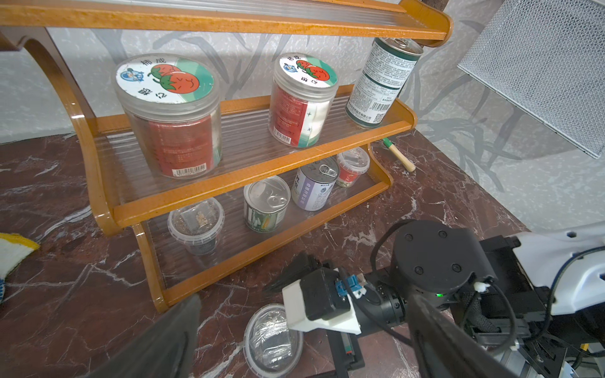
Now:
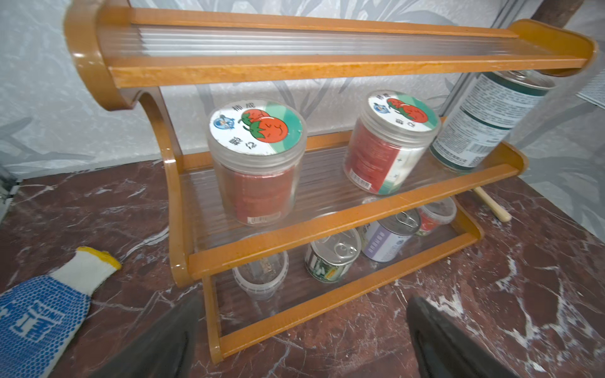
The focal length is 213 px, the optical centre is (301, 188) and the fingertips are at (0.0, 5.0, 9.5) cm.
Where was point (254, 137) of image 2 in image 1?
[165, 88]
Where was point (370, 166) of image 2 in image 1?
[287, 121]
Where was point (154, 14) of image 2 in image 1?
out of view
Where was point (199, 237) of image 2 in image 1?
[125, 192]
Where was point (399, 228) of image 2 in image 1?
[322, 178]
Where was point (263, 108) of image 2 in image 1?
[175, 63]
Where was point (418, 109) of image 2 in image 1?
[323, 70]
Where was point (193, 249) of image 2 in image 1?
[118, 201]
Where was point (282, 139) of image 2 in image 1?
[193, 90]
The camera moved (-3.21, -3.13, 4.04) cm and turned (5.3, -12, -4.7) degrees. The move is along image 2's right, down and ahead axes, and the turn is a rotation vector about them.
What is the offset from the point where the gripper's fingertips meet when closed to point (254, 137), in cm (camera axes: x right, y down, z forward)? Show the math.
Match in image 1: (165, 88)
Lens distortion: small, but non-square pixels can throw off triangulation
Depth: about 16.6 cm
Right of the camera: about -3.6 cm
Down from the camera: about -3.7 cm
From the fingertips = (right, down, depth) - fingertips = (-3.6, -3.7, 16.6) - (0.0, 5.0, 9.5) = (-3.6, -8.7, 7.1) cm
If I closed now, would that point be between the fingertips? no
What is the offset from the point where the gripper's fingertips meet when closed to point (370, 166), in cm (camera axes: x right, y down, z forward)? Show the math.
Match in image 1: (287, 121)
Lens distortion: small
With the camera's turn undone = (287, 121) rotated by (-5.3, 12, 4.7) degrees = (336, 142)
Shift in x = 336 - 370 = -34 px
Pixels from centre = 336 - 301 = 35 px
Depth = (focal length * move right - pixels from centre * move ahead) / shift = (213 * (-3.21) - 35 * 4.04) / (-34) = (-683.73 - 141.4) / (-34) = -825.13 / (-34) = 24.3 cm
Right of the camera: about 7.9 cm
Down from the camera: about -2.3 cm
From the fingertips = (right, down, depth) - fingertips = (7.9, -2.3, 24.3) - (0.0, 5.0, 9.5) = (7.9, -7.3, 14.8) cm
If I closed now, would that point be between the fingertips? no
